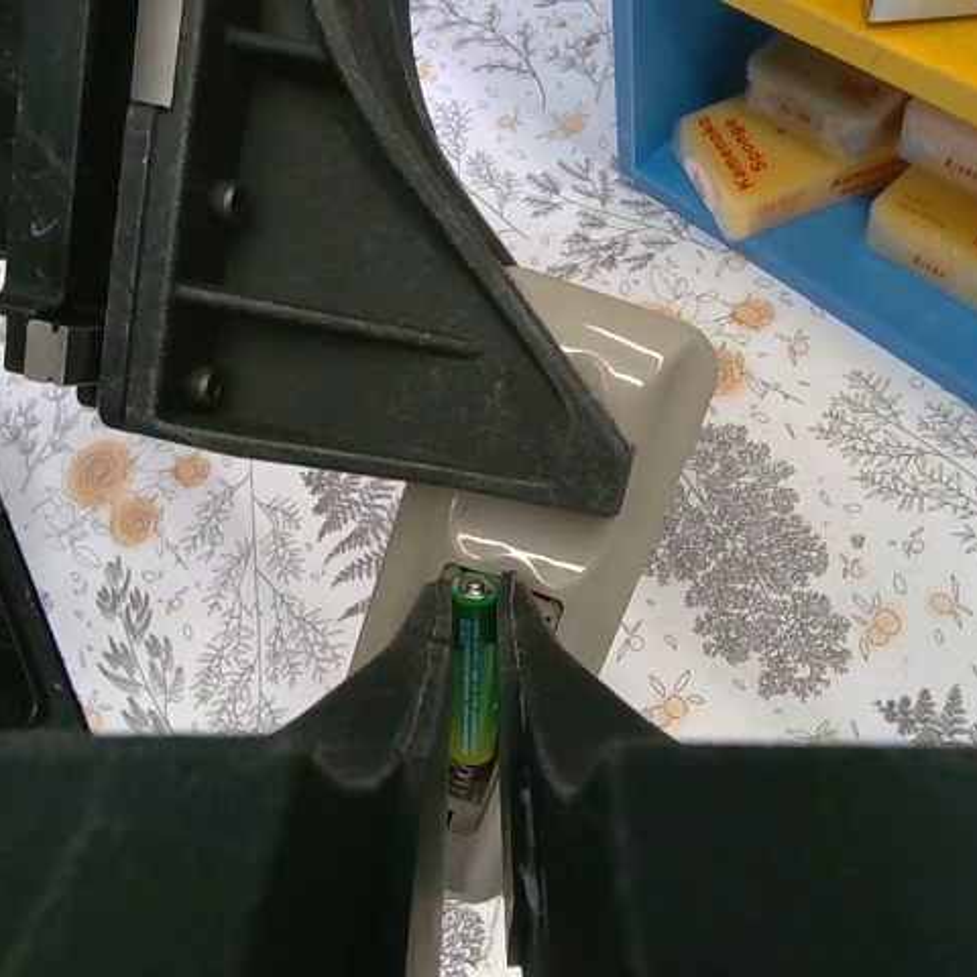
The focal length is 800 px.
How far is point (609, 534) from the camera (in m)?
0.147
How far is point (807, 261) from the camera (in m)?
0.395
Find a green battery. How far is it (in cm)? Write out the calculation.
Position in the image: (473, 741)
Edge pixels: (473, 766), (476, 573)
Apparent size = sqrt((476 - 473)**2 + (766 - 573)**2) = 193 px
Real size ~ 3.5 cm
Depth = focal length * real size / apparent size = 800 * 3.5 / 193 = 14.5 cm
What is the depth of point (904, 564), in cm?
34.2
